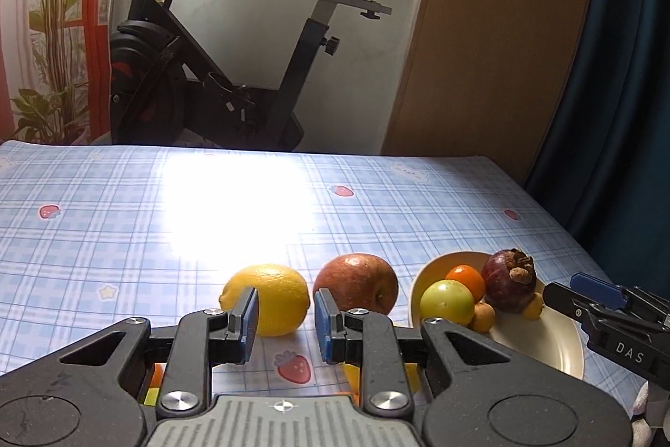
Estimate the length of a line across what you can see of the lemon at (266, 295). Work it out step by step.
Physical span ≈ 6.0 cm
Edges: (236, 272), (302, 322)
Apparent span = √((302 − 236)² + (322 − 272)²) = 83 px
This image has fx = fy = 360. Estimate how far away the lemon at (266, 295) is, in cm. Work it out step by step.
Distance from the camera = focal length × physical span / apparent span = 360 × 6.0 / 83 = 26.0 cm
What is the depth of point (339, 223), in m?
0.401
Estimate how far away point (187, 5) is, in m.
1.220
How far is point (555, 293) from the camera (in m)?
0.207
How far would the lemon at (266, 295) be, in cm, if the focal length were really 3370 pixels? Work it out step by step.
Distance from the camera = focal length × physical span / apparent span = 3370 × 6.0 / 83 = 243.6 cm
